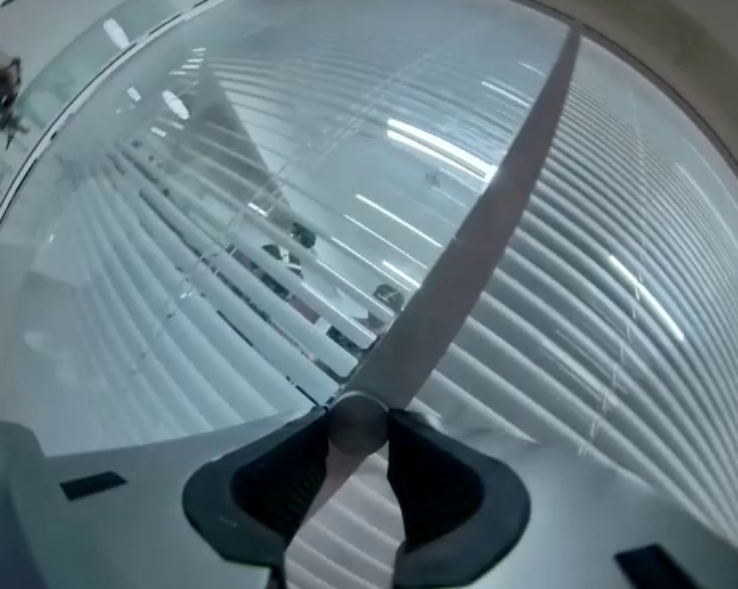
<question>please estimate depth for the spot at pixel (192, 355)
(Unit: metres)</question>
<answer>~0.15 metres.</answer>
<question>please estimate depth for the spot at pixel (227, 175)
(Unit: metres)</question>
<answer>~0.20 metres.</answer>
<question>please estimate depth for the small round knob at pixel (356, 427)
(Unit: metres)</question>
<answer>~0.11 metres.</answer>
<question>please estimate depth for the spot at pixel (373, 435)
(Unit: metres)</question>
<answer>~0.11 metres.</answer>
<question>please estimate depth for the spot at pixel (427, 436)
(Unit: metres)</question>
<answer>~0.08 metres.</answer>
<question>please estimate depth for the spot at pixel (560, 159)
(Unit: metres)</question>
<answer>~0.17 metres.</answer>
